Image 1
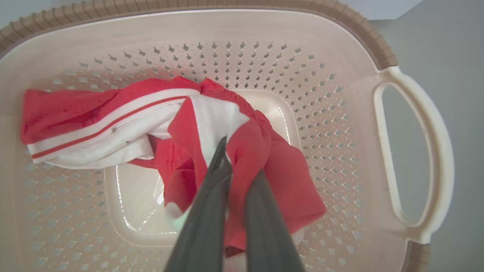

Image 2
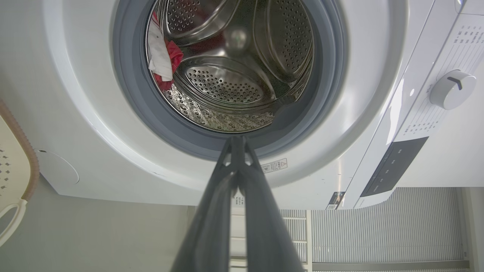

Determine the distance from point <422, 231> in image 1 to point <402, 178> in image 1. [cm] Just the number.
20.8
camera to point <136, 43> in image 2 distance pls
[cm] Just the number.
27.6
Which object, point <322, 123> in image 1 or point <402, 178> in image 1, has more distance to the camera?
point <402, 178> in image 1
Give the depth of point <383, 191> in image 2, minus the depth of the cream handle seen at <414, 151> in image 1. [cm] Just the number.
9.4
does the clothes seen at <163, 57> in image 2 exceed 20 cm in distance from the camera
yes
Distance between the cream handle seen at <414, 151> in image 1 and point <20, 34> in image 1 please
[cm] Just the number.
44.7
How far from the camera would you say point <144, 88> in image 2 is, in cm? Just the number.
31.9
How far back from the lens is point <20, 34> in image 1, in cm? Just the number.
12.6
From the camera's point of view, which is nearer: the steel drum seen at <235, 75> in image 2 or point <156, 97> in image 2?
point <156, 97> in image 2
